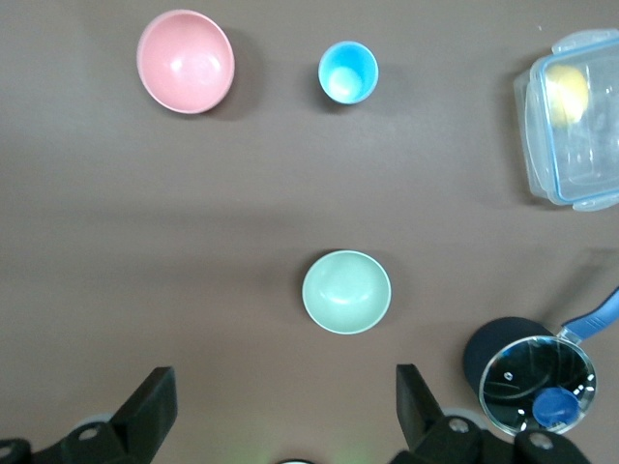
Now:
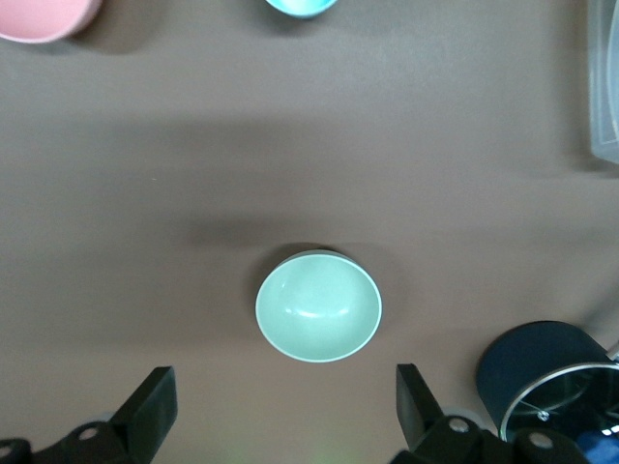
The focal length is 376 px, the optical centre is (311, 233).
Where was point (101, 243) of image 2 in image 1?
[195, 242]
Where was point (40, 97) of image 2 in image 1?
[175, 144]
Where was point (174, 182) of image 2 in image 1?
[252, 201]
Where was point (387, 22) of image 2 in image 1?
[395, 108]
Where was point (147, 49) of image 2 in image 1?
[247, 118]
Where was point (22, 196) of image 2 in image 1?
[149, 207]
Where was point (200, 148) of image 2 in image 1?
[272, 180]
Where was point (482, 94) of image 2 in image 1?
[455, 152]
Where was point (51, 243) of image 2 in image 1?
[161, 240]
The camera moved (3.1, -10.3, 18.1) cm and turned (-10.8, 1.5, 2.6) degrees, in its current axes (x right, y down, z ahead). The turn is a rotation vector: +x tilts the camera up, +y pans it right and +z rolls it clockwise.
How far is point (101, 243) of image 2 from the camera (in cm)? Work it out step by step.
Same point in image 1: (195, 242)
Lens distortion: small
With the camera's turn undone = (195, 242) rotated by (10.8, -1.5, -2.6) degrees = (182, 176)
Parallax in x = 182 - 101 = 81 px
Pixels from centre = 182 - 311 = -129 px
Depth = (focal length * move right - pixels from centre * move ahead) / parallax = (376 * 3.1 - (-129) * 18.1) / 81 = (1165.6 - (-2334.9)) / 81 = 3500.5 / 81 = 43.2 cm
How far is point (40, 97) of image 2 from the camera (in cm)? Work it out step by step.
Same point in image 1: (175, 144)
Lens distortion: small
With the camera's turn undone = (175, 144) rotated by (10.8, -1.5, -2.6) degrees = (149, 70)
Parallax in x = 149 - 40 = 109 px
Pixels from centre = 149 - 311 = -162 px
Depth = (focal length * move right - pixels from centre * move ahead) / parallax = (376 * 3.1 - (-162) * 18.1) / 109 = (1165.6 - (-2932.2)) / 109 = 4097.8 / 109 = 37.6 cm
